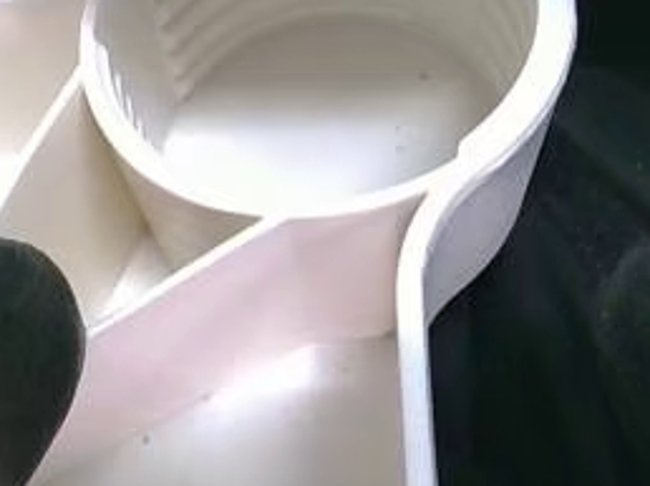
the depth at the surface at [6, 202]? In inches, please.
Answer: Around 5 in.
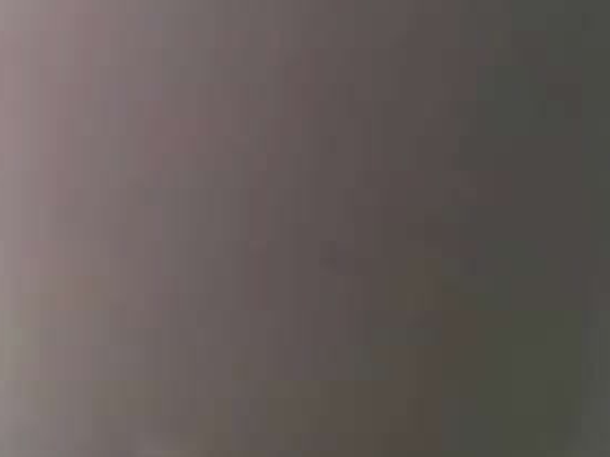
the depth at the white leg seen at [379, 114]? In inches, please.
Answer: Around 2 in.
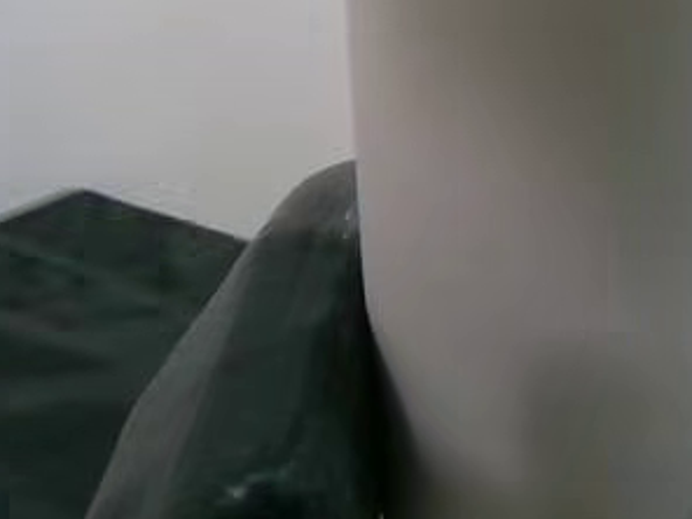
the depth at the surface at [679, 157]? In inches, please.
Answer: Around 2 in.
